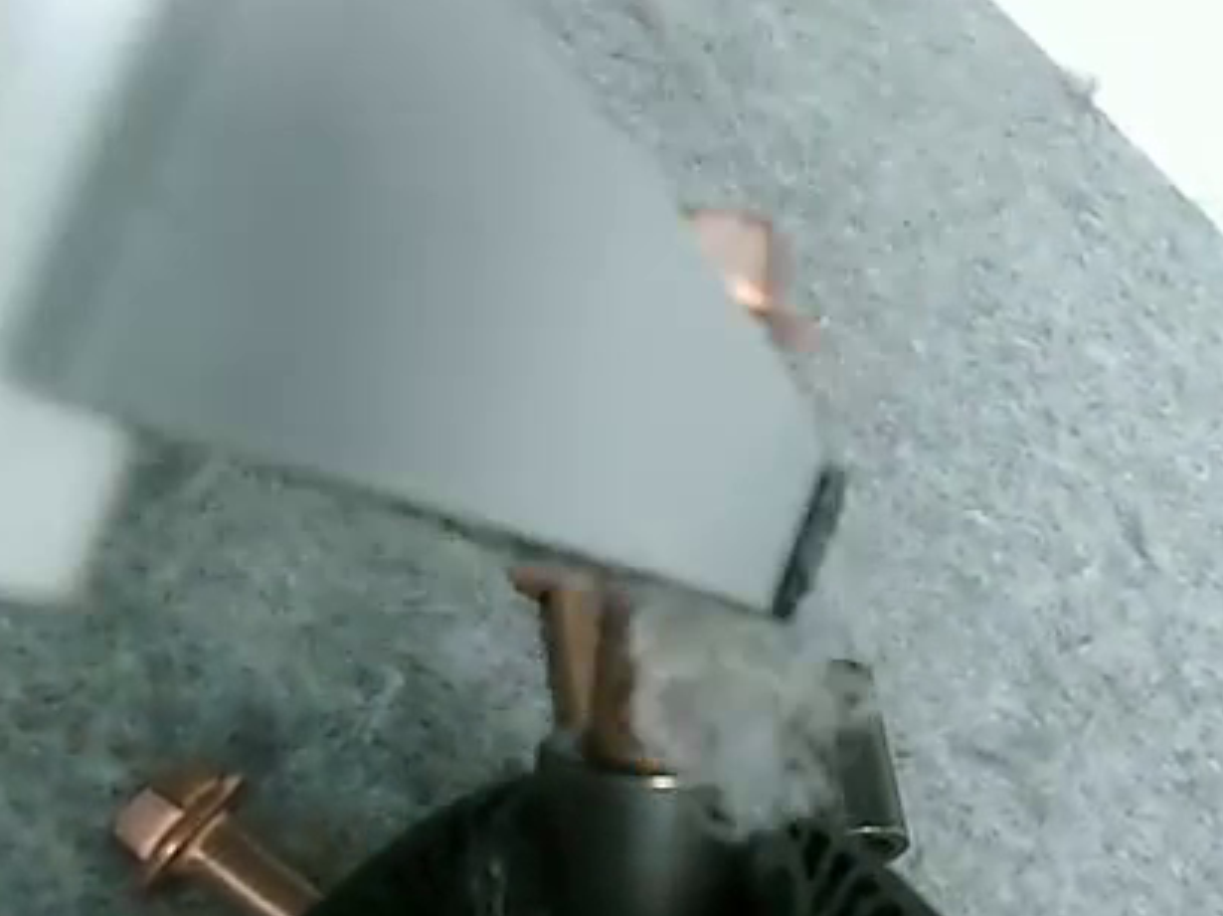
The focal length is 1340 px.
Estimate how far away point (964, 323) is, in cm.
33.7
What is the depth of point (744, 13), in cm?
37.9
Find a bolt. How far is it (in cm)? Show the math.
Position in the image: (177, 827)
Opposite edges: (160, 782), (246, 915)
Apparent size = √((246 − 160)² + (915 − 782)²) = 158 px
Real size ≈ 2.0 cm
Depth = focal length × real size / apparent size = 1340 × 2.0 / 158 = 17.0 cm
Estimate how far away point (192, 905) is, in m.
0.176
